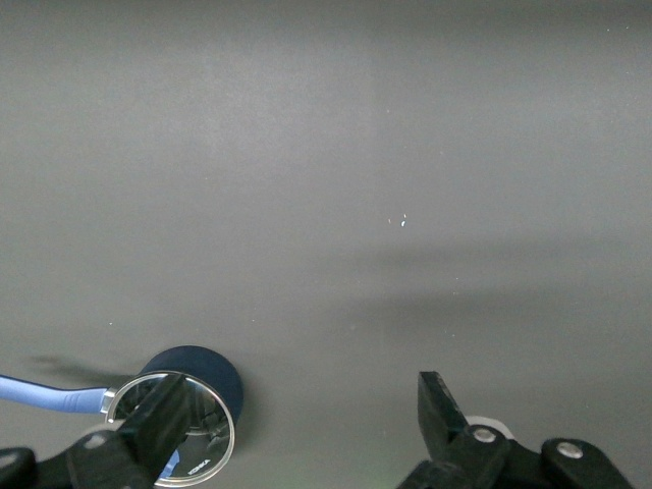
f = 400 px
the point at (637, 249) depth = 0.542m
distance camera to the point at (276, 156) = 0.520m
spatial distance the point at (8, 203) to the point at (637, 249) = 0.869m
